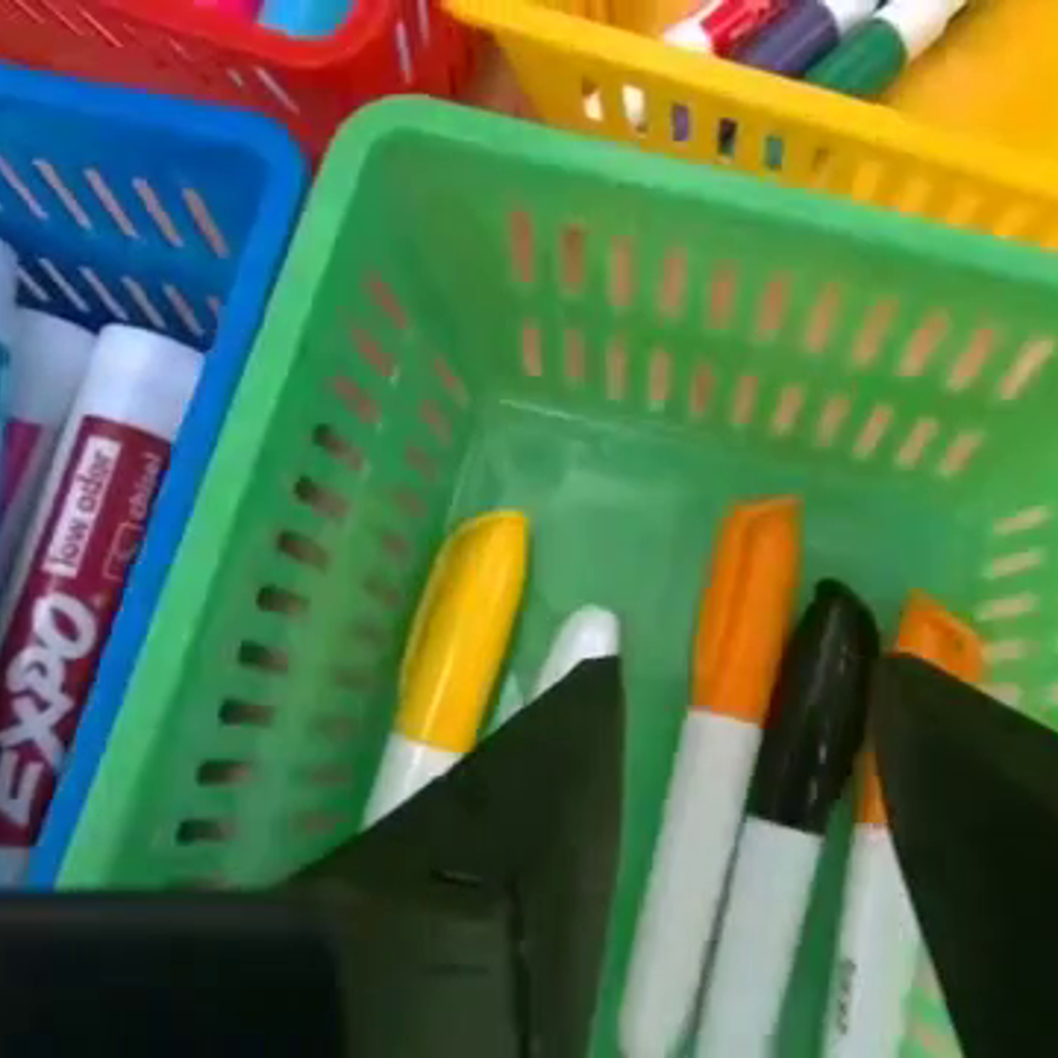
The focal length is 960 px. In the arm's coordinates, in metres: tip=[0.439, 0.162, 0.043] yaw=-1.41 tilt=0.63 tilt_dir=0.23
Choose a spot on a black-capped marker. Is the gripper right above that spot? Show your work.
Black-capped marker: pixel (818, 706)
Spot straight below the gripper: (751, 728)
Offset right in the picture ≈ 0.010 m
Offset up in the picture ≈ 0.003 m
Picture right, in the arm's axes = (cos(yaw), sin(yaw)) = (cos(-1.41), sin(-1.41)) = (0.160, -0.987)
Picture up, in the arm's axes = (-sin(yaw), cos(yaw)) = (0.987, 0.160)
Move = offset right * picture right + offset up * picture up = 0.010 * (0.160, -0.987) + 0.003 * (0.987, 0.160) = (0.005, -0.009) m
Goal = tip + move = (0.439, 0.162) + (0.005, -0.009) = (0.444, 0.153) m
Distance to move = sqrt(0.005^2 + (-0.009)^2) = 0.010 m
Lined up (within 0.02 m)? 0.010 < 0.02, so yes
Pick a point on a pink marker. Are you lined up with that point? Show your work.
Pink marker: pixel (145, 368)
Spot straight below the gripper: (751, 728)
Offset right in the picture ≈ -0.094 m
Offset up in the picture ≈ 0.056 m
Picture right, in the arm's axes = (cos(yaw), sin(yaw)) = (cos(-1.41), sin(-1.41)) = (0.160, -0.987)
Picture up, in the arm's axes = (-sin(yaw), cos(yaw)) = (0.987, 0.160)
Move = offset right * picture right + offset up * picture up = -0.094 * (0.160, -0.987) + 0.056 * (0.987, 0.160) = (0.040, 0.102) m
Goal = tip + move = (0.439, 0.162) + (0.040, 0.102) = (0.479, 0.264) m
Distance to move = sqrt(0.040^2 + 0.102^2) = 0.110 m
Lined up (within 0.02 m)? 0.110 >= 0.02, so no
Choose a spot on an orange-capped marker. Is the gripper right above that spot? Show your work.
Orange-capped marker: pixel (877, 956)
Spot straight below the gripper: (751, 728)
Offset right in the picture ≈ 0.017 m
Offset up in the picture ≈ -0.032 m
Picture right, in the arm's axes = (cos(yaw), sin(yaw)) = (cos(-1.41), sin(-1.41)) = (0.160, -0.987)
Picture up, in the arm's axes = (-sin(yaw), cos(yaw)) = (0.987, 0.160)
Move = offset right * picture right + offset up * picture up = 0.017 * (0.160, -0.987) + (-0.032) * (0.987, 0.160) = (-0.029, -0.022) m
Goal = tip + move = (0.439, 0.162) + (-0.029, -0.022) = (0.410, 0.140) m
Distance to move = sqrt((-0.029)^2 + (-0.022)^2) = 0.036 m
Lined up (within 0.02 m)? 0.036 >= 0.02, so no
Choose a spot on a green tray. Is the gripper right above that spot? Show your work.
Green tray: pixel (601, 336)
Spot straight below the gripper: (751, 728)
Offset right in the picture ≈ -0.022 m
Offset up in the picture ≈ 0.058 m
Picture right, in the arm's axes = (cos(yaw), sin(yaw)) = (cos(-1.41), sin(-1.41)) = (0.160, -0.987)
Picture up, in the arm's axes = (-sin(yaw), cos(yaw)) = (0.987, 0.160)
Move = offset right * picture right + offset up * picture up = -0.022 * (0.160, -0.987) + 0.058 * (0.987, 0.160) = (0.054, 0.031) m
Goal = tip + move = (0.439, 0.162) + (0.054, 0.031) = (0.493, 0.193) m
Distance to move = sqrt(0.054^2 + 0.031^2) = 0.062 m
Lined up (within 0.02 m)? 0.062 >= 0.02, so no
